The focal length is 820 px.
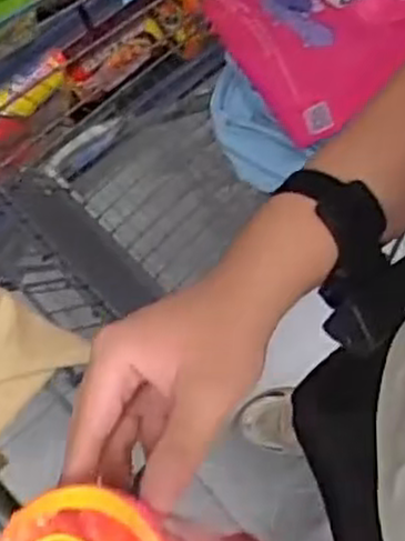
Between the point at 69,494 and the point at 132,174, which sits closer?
the point at 69,494

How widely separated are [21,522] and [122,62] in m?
1.215

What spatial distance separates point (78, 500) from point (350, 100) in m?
0.765

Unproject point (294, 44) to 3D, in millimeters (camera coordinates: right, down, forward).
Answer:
(119, -291, 1045)

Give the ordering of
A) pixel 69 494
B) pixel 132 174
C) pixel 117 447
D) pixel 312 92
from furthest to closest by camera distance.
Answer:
pixel 132 174 → pixel 312 92 → pixel 117 447 → pixel 69 494

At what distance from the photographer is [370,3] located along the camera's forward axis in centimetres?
94.9

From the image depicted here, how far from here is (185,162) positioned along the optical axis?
1.333 meters

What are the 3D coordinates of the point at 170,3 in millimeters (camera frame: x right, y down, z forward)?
(-56, -463, 1396)

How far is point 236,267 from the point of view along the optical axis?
445mm

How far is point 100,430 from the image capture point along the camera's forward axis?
0.414 metres

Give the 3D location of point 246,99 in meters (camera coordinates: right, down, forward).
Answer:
(0.064, -0.246, 1.169)

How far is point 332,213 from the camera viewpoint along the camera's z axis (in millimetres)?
463

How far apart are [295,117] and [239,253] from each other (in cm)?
69.9

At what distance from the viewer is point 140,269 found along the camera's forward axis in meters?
1.225

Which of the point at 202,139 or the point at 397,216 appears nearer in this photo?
the point at 397,216

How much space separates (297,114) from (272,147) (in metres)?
0.077

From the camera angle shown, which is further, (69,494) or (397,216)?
(397,216)

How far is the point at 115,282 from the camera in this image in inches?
46.60

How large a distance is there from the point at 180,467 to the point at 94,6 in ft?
3.031

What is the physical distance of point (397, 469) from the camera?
0.531 m

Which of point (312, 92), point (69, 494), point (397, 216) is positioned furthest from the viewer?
point (312, 92)

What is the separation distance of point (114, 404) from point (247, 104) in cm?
82.0

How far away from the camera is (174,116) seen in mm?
1338
